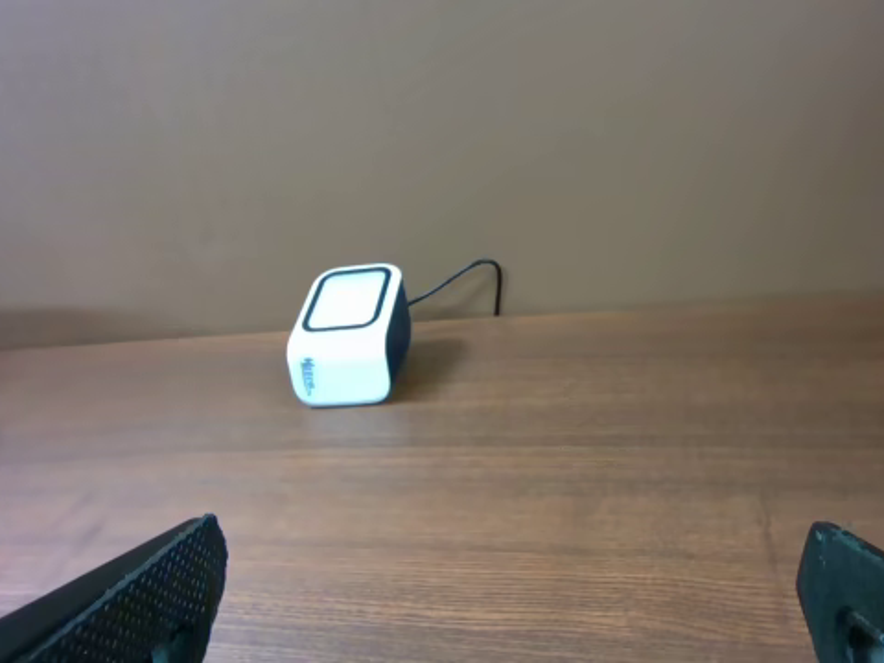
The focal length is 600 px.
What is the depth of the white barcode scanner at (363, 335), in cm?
51.9
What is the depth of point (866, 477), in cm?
35.4
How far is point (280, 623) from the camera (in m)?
0.317
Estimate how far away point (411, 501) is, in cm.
39.3
